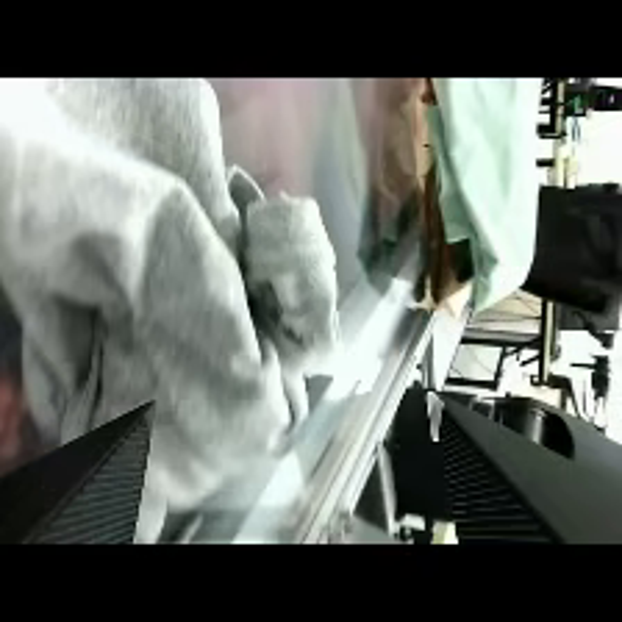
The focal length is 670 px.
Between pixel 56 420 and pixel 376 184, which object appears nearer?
pixel 56 420

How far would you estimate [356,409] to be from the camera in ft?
1.997

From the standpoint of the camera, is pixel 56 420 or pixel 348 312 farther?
pixel 348 312

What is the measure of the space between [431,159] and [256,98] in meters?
0.341

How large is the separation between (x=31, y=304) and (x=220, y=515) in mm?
219

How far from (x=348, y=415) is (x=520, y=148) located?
0.336 meters

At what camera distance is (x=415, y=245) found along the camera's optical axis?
0.733 m

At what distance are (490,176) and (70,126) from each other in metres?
0.537

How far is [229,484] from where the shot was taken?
42.3cm

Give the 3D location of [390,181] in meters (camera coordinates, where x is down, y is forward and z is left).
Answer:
(-0.133, 0.634, -0.095)

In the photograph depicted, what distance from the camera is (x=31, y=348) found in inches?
9.81

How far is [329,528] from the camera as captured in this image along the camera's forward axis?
0.526 m

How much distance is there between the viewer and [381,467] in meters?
0.628

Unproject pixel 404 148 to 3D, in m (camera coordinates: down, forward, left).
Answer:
(-0.172, 0.661, -0.113)

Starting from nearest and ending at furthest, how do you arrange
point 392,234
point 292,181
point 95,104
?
point 95,104 < point 292,181 < point 392,234

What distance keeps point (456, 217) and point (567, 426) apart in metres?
0.243

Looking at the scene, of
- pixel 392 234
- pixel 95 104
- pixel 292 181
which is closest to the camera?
pixel 95 104

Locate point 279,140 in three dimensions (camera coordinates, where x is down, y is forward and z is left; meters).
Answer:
(-0.112, 0.413, 0.007)

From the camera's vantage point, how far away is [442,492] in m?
0.649

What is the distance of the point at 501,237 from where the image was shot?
2.406ft

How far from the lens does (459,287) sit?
810mm

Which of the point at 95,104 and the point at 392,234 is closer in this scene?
the point at 95,104

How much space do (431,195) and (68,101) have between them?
1.748ft
